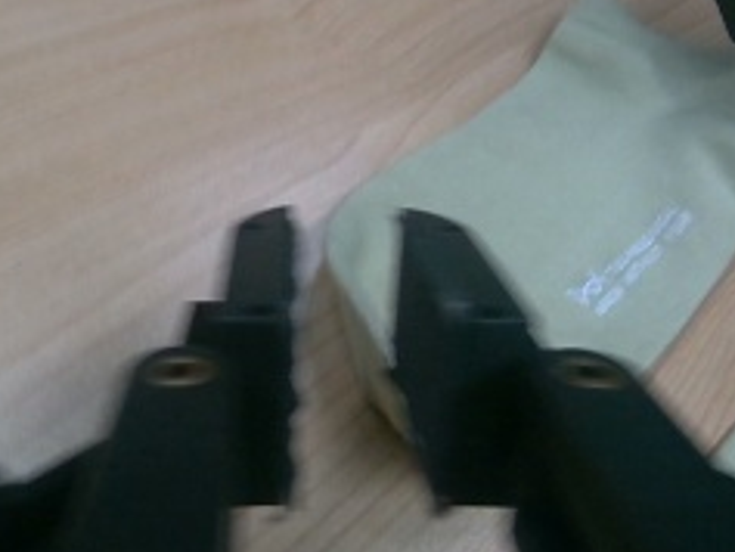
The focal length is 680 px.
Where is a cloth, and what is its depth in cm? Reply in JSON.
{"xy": [612, 175], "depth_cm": 19.2}
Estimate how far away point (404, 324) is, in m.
0.095
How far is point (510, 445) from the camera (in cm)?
8.0
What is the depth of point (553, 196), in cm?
18.4
